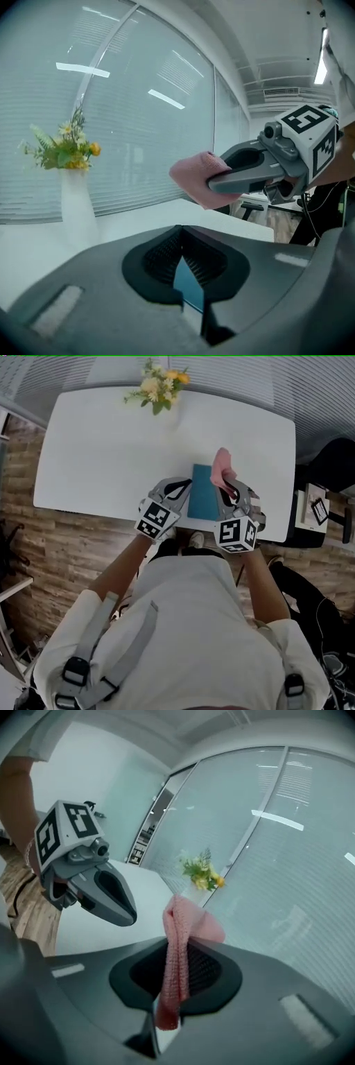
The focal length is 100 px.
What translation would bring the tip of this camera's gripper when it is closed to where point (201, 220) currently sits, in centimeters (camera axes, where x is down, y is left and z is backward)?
(16.0, -11.1, -37.2)

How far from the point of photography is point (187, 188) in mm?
155

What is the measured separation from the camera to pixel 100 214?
1.427 feet

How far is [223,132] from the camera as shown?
3.905 ft

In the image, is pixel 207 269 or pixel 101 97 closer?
pixel 207 269

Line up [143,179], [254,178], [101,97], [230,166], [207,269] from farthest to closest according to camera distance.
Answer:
1. [143,179]
2. [101,97]
3. [230,166]
4. [254,178]
5. [207,269]

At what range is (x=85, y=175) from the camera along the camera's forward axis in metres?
0.204

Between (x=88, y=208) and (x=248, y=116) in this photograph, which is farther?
(x=248, y=116)

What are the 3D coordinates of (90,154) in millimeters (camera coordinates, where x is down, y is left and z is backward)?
(-63, 237, -234)

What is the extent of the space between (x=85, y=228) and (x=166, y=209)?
43.0 centimetres

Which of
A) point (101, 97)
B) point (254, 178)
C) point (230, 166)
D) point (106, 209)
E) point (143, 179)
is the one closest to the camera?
point (254, 178)

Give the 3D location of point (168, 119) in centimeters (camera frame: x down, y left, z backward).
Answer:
(-37.6, 6.1, -62.5)

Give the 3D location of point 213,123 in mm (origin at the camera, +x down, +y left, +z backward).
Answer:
(-573, -387, -1006)

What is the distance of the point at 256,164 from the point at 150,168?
557 mm

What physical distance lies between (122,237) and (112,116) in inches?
20.35

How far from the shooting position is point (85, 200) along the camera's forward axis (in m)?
0.216

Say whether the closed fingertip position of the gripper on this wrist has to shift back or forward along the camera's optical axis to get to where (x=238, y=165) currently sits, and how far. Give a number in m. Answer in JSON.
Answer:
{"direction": "forward", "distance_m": 0.053}

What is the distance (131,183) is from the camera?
0.540 m

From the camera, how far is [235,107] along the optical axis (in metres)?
1.450

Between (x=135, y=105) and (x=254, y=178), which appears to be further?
(x=135, y=105)

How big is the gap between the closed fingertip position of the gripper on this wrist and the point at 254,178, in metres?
0.099

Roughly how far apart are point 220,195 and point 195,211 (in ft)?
1.584

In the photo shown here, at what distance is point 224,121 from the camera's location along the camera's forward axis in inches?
46.44

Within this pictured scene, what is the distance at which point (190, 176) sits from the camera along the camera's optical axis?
0.143 metres

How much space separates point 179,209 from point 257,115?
11.128 feet

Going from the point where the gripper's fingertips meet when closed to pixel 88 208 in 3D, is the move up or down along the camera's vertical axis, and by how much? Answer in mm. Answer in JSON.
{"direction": "down", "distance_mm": 31}

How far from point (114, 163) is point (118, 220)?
270mm
